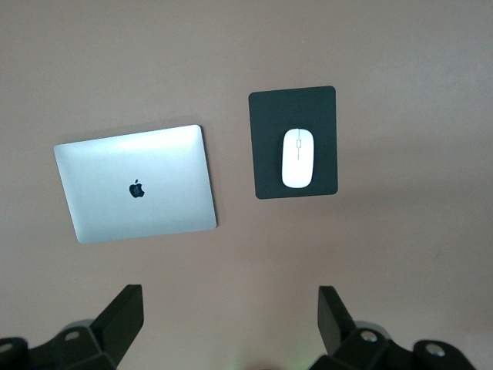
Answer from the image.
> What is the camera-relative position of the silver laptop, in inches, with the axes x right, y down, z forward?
(-9.0, -0.2, 23.8)
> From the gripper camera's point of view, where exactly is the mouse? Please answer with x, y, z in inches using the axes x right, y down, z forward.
(3.6, -3.1, 22.0)
